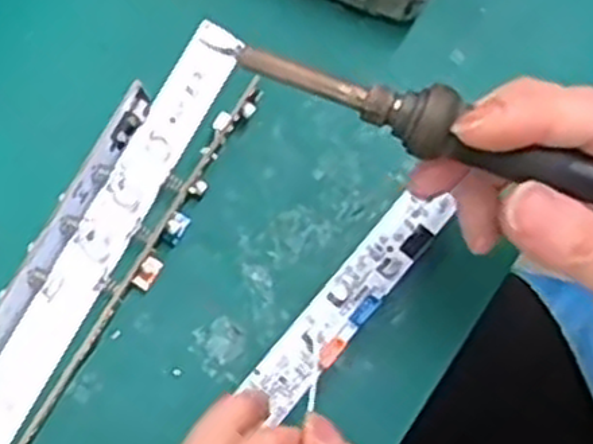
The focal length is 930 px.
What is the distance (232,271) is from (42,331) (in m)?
0.083

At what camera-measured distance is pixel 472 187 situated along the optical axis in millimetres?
320

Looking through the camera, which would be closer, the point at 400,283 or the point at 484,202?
the point at 484,202

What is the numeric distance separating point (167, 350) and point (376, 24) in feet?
0.567

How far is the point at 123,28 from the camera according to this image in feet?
1.384

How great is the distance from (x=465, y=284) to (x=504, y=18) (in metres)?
0.128

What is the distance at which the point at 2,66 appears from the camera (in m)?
0.407

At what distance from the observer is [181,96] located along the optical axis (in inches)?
15.60

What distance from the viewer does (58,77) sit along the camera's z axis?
1.352 ft

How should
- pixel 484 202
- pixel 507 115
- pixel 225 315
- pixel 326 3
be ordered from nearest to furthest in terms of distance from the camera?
pixel 507 115 → pixel 484 202 → pixel 225 315 → pixel 326 3

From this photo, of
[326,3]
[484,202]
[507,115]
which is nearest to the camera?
[507,115]

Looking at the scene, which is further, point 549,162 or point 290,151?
point 290,151

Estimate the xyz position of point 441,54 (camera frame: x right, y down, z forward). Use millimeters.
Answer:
(64, -74, 427)

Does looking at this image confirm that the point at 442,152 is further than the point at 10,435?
No

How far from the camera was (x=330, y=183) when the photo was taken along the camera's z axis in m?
0.404

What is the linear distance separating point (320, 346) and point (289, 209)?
2.49 inches

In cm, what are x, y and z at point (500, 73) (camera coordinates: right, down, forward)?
(9.0, -6.6, 43.2)

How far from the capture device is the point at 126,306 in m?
0.376

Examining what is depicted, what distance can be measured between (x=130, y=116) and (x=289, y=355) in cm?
11.9

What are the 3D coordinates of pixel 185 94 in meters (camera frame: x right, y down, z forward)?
(-0.048, -0.054, 0.396)

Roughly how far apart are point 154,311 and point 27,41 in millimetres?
138

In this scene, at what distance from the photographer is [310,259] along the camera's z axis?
39.3 centimetres

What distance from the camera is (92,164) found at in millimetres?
376
